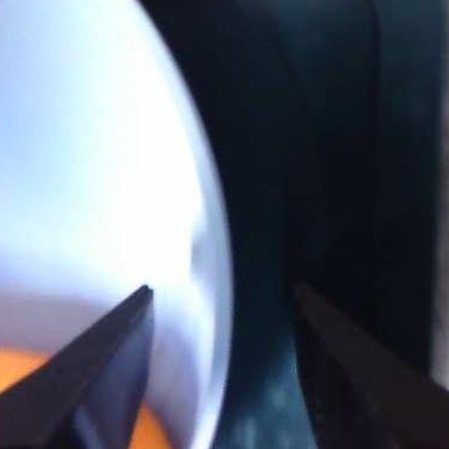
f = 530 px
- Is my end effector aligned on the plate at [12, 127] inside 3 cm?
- no
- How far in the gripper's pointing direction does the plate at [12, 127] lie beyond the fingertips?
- 41 mm more.
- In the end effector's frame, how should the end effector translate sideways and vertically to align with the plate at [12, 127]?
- Go 60 mm to the left and 29 mm up.
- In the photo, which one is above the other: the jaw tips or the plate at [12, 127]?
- The plate at [12, 127] appears above the jaw tips in the photo.
